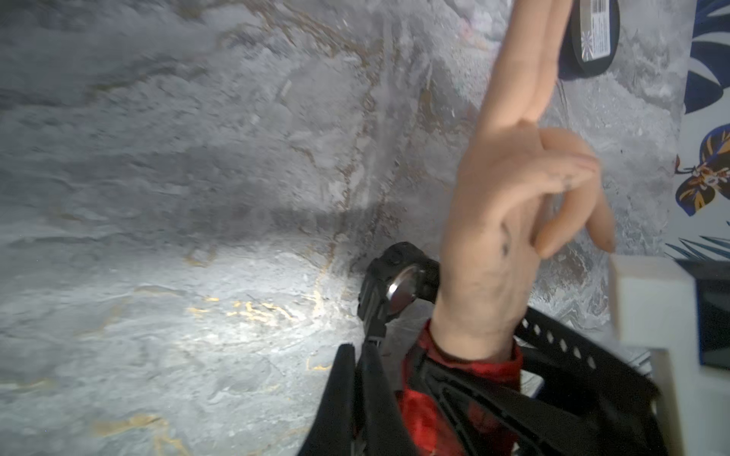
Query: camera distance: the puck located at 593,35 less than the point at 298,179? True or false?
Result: false
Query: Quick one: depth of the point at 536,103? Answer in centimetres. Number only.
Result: 11.4
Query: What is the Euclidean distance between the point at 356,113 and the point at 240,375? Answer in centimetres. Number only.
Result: 17.2
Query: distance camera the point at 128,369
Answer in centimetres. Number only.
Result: 13.5
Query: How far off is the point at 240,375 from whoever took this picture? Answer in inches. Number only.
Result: 6.2
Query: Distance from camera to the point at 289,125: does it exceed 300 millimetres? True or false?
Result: false
